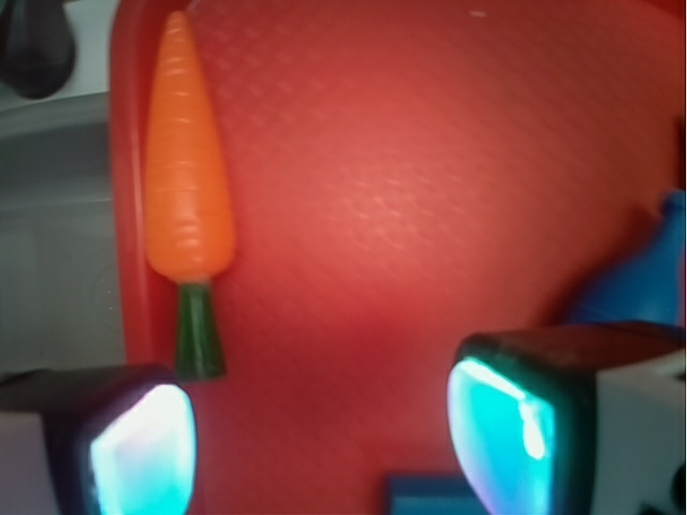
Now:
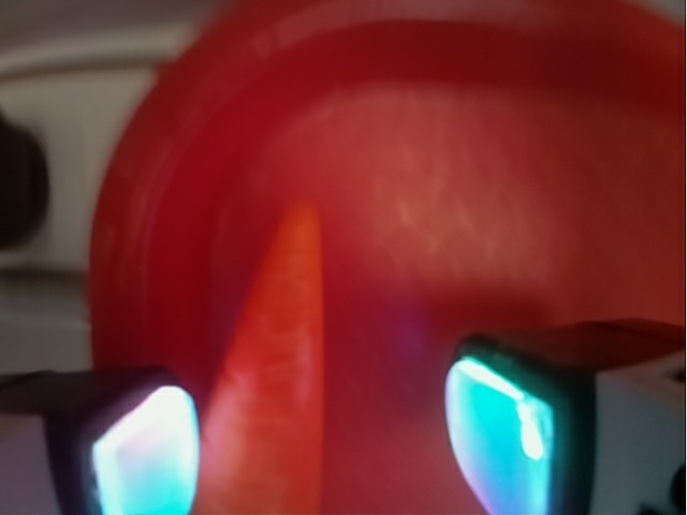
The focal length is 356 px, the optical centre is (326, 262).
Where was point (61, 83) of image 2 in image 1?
out of view
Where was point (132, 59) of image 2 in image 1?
out of view
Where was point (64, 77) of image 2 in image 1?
out of view
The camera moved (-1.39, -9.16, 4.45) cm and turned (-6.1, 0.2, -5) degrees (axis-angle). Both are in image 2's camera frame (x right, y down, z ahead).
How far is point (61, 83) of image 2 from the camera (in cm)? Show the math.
Same point in image 1: out of view, so can't triangulate
Depth ≈ 7.8 cm
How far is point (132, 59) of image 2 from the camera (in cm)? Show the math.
Same point in image 1: out of view, so can't triangulate
Depth ≈ 7.7 cm
